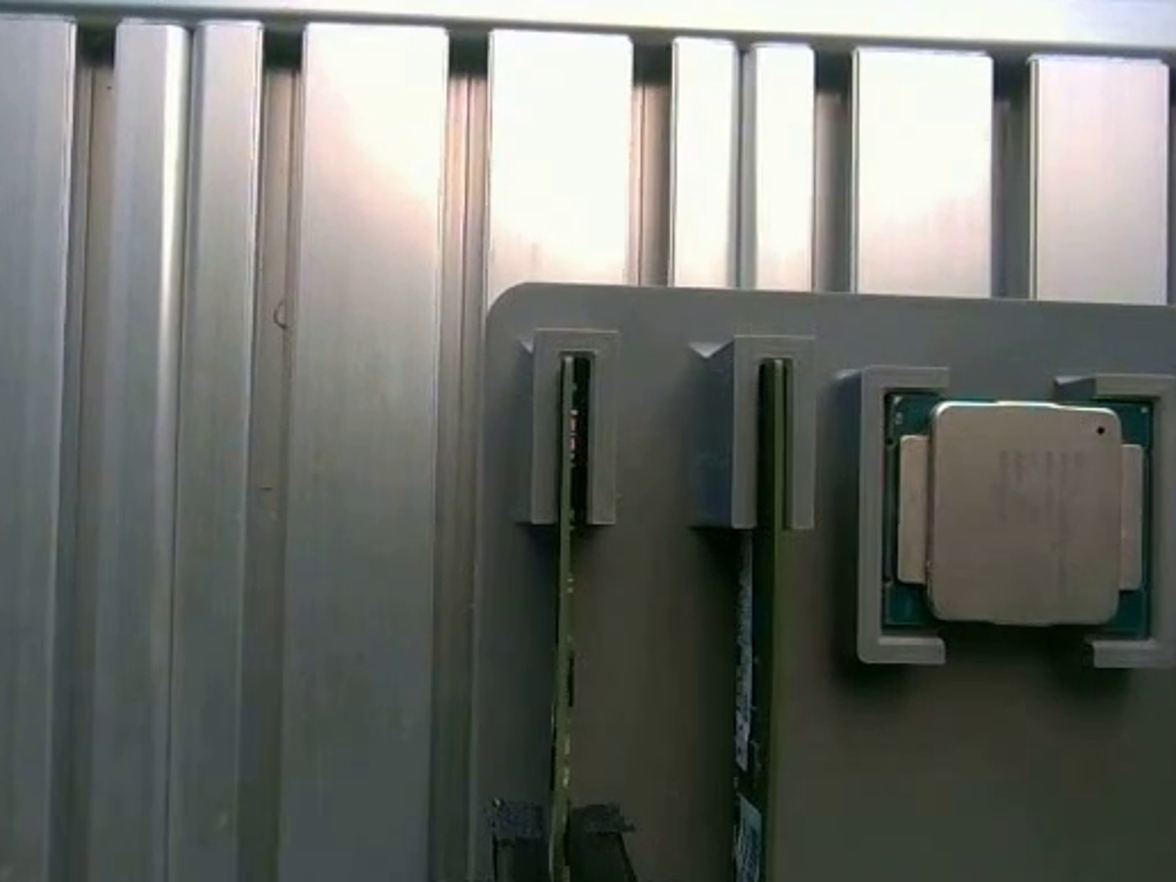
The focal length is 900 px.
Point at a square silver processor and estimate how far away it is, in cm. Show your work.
Pixel: (1024, 475)
Endpoints: (1023, 623), (1028, 404)
Span in pixels = √((1028 - 1023)² + (623 - 404)²) = 219 px
Real span ≈ 4.2 cm
Depth = focal length × real span / span in pixels = 900 × 4.2 / 219 = 17.3 cm
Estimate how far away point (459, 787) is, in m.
0.19
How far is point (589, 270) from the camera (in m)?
0.19
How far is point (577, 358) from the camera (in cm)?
16.1
